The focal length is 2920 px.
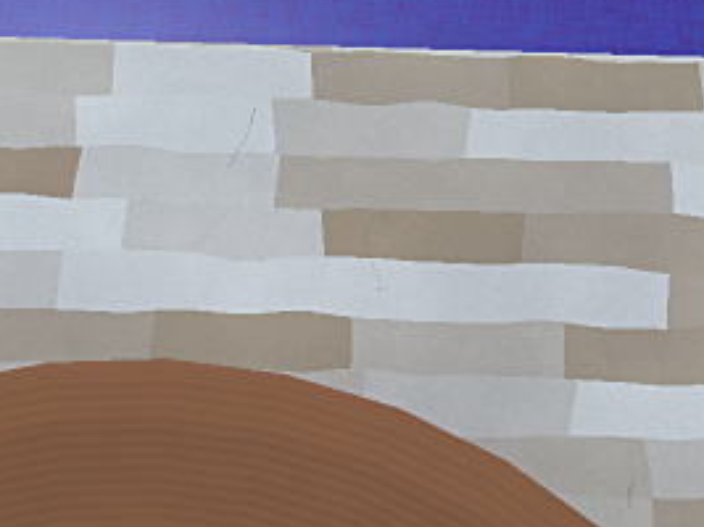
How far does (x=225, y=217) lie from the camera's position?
54.6 centimetres

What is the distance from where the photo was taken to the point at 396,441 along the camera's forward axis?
0.508 m

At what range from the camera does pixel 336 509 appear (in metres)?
0.506

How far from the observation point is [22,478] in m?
0.509
